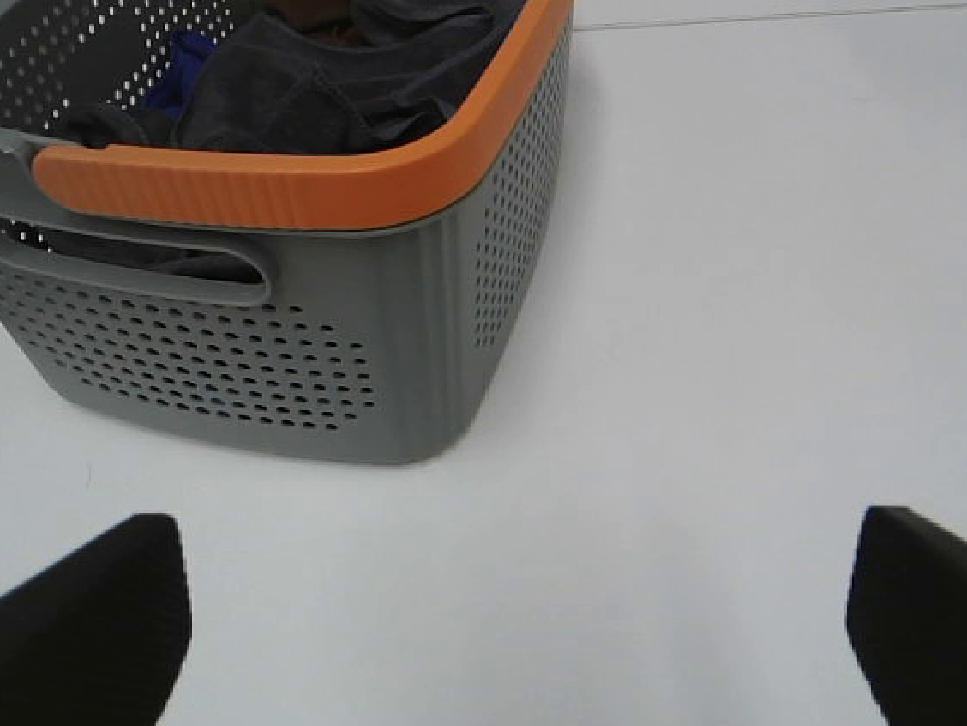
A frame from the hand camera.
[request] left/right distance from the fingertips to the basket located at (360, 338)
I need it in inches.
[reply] Left: 2.4 in
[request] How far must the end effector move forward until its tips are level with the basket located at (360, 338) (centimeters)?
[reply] Roughly 21.3 cm
